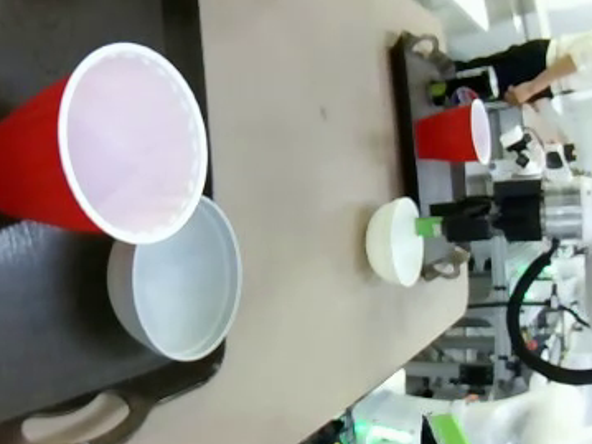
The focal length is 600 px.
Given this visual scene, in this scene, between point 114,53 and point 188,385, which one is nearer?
point 114,53

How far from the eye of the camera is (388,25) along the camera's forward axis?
917 mm

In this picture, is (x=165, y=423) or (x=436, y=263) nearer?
(x=165, y=423)

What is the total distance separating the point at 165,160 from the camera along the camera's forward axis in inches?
12.69

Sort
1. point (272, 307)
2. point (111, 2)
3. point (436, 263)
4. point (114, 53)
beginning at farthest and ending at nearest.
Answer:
point (436, 263)
point (272, 307)
point (111, 2)
point (114, 53)

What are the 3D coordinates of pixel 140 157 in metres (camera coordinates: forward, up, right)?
(0.328, 0.036, -0.087)

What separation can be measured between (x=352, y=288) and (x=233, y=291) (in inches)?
12.98

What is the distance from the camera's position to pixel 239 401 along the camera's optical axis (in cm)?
54.6

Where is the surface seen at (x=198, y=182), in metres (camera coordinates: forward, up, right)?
(0.317, 0.021, -0.052)

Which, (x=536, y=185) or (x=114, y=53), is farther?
(x=536, y=185)

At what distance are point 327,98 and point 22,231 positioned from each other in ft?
1.48

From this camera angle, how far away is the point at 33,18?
14.22 inches

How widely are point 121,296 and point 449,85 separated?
0.78 metres

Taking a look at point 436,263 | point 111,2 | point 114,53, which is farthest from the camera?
point 436,263

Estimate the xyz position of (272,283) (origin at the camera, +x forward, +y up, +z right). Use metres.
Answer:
(0.600, -0.061, -0.023)

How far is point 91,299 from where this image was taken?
40.2 centimetres

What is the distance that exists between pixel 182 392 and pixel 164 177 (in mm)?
194

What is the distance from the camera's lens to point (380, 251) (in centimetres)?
76.9

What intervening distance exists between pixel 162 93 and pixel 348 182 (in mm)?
464

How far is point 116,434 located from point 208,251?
15.0 centimetres

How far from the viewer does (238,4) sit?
1.887 ft

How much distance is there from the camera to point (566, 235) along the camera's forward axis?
2.208ft

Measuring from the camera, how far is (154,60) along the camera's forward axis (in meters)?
0.29
